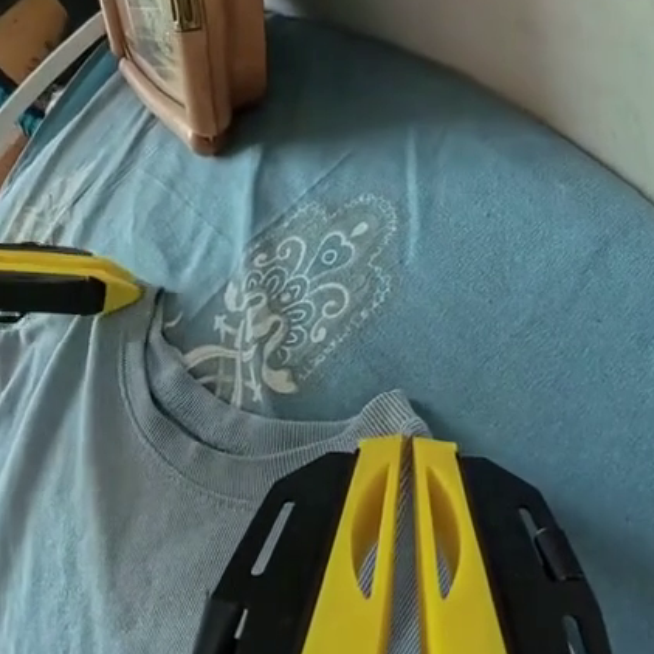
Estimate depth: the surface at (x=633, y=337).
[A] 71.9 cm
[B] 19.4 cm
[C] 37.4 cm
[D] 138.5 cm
[B]

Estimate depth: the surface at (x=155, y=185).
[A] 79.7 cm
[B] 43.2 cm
[B]

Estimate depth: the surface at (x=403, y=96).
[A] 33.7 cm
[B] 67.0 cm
[A]

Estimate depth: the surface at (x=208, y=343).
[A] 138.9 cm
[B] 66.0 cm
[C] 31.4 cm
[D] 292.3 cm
[C]

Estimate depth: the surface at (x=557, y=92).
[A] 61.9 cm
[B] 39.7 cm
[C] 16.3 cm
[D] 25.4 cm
[D]

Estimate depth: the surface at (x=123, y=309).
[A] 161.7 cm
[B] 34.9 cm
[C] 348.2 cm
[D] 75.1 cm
[B]

